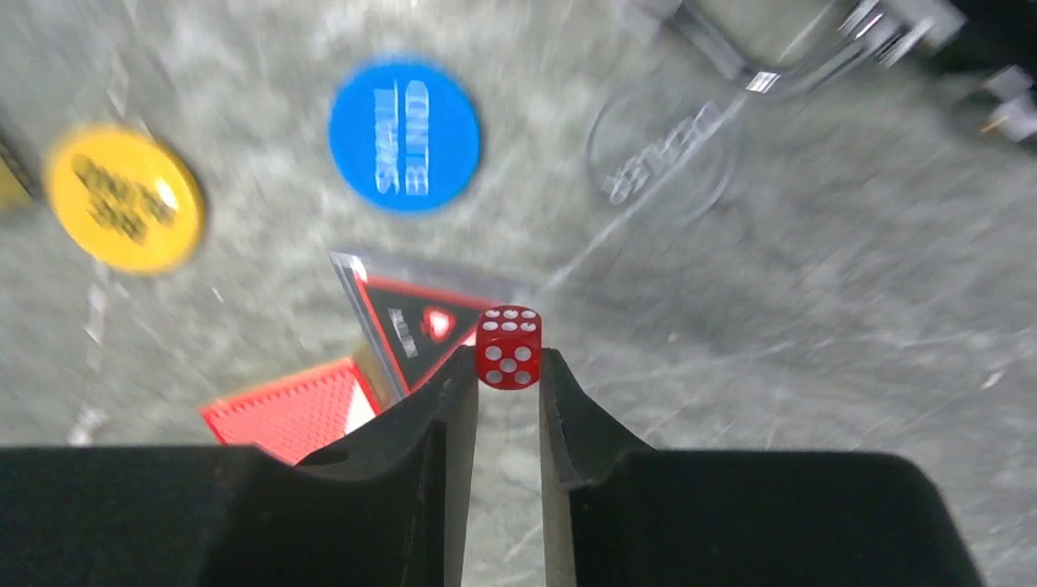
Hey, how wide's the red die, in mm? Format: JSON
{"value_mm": 17}

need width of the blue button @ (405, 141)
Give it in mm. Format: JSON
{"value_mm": 50}

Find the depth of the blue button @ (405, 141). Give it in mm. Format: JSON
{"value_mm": 175}

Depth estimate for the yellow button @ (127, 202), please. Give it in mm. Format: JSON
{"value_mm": 183}

